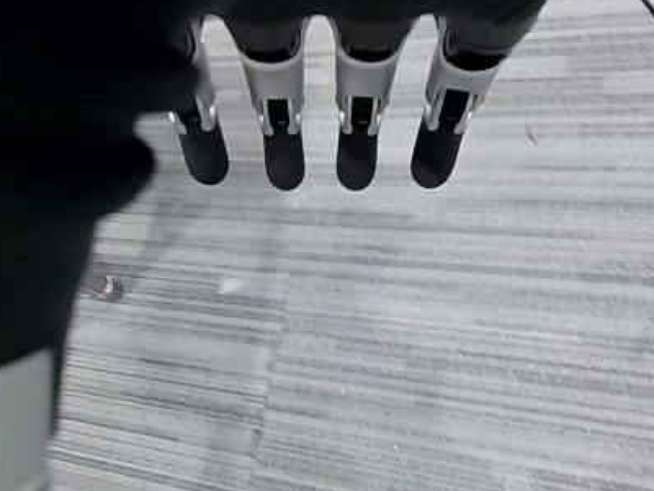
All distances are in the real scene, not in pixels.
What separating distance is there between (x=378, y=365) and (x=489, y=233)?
20.3cm

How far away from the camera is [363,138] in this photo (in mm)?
194

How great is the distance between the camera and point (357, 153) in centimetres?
19.8

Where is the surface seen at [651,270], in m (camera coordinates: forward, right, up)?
(0.557, 0.344, -0.028)

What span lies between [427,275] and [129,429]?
41.1 centimetres

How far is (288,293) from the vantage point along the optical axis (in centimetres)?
64.1

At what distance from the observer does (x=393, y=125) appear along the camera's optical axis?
693 mm

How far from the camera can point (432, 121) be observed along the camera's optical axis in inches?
6.31

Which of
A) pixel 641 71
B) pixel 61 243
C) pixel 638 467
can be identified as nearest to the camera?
pixel 61 243

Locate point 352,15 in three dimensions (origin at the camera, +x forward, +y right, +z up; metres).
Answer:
(0.088, 0.004, 0.038)

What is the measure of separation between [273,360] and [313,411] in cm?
7.7

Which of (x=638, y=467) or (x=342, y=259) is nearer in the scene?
(x=638, y=467)

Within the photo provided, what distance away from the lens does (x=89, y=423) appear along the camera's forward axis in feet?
2.103

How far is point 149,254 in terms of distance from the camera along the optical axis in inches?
28.05

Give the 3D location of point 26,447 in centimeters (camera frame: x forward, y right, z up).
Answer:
(6.4, -3.8, -2.6)

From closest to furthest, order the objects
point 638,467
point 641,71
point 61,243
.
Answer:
point 61,243 < point 638,467 < point 641,71

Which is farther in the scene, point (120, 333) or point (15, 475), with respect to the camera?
point (120, 333)

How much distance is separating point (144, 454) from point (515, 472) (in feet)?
1.389

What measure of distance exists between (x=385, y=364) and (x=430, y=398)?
0.062 metres

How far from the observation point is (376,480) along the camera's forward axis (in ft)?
1.776

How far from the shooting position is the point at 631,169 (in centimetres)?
60.1

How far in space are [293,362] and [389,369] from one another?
115 mm

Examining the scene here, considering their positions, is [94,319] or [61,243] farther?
[94,319]
